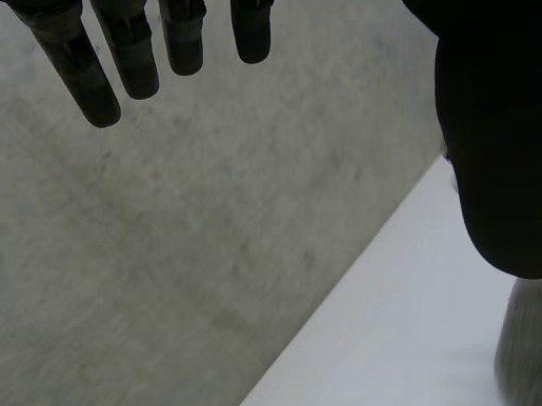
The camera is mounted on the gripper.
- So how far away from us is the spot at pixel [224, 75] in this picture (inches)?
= 30.1
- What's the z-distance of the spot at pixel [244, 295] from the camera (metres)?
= 0.677
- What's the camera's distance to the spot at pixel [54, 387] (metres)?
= 0.542
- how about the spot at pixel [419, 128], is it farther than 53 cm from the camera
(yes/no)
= Yes.
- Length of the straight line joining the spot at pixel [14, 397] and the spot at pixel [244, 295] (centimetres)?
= 34.7
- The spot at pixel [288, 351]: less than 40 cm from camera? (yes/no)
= No.
